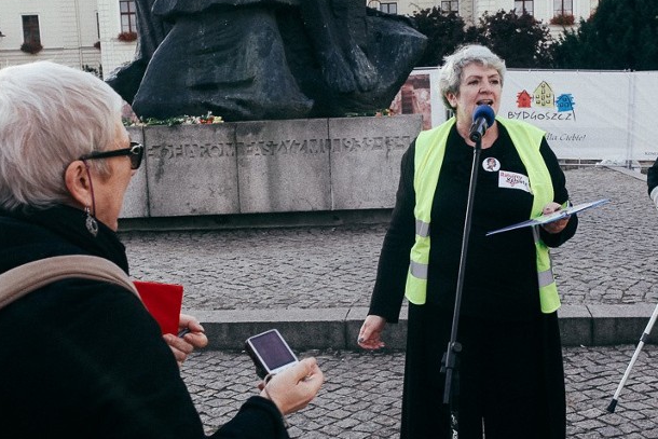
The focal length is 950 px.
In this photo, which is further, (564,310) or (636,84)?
(636,84)

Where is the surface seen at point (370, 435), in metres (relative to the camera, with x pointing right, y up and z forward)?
(0.21, -1.07, 4.70)

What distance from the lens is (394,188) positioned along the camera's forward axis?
10.2 metres

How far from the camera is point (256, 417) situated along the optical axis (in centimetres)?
185

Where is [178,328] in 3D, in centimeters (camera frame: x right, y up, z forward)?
(-36, -26, 226)

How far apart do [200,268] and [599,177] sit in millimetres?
10800

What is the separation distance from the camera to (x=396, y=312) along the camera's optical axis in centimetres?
377

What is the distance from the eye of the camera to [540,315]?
360 cm

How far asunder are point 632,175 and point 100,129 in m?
16.5

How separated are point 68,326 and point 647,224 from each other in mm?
9641

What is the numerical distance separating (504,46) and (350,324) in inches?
1503

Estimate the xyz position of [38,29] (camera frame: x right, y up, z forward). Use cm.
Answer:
(-1731, 1131, 5742)

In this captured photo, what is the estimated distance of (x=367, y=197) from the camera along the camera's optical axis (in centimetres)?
1017

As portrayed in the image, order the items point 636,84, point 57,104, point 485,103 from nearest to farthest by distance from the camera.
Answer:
point 57,104
point 485,103
point 636,84

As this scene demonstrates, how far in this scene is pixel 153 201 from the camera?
10.3 metres

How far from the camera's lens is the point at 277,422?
6.12 feet

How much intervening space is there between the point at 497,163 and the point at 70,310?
2.29 m

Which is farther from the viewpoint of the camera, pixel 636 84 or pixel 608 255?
pixel 636 84

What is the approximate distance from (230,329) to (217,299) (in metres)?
0.87

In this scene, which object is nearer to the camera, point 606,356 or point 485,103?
point 485,103

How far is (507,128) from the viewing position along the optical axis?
367 cm

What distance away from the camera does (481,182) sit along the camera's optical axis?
3.58 metres

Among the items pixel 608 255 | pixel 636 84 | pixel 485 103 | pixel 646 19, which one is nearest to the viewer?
pixel 485 103
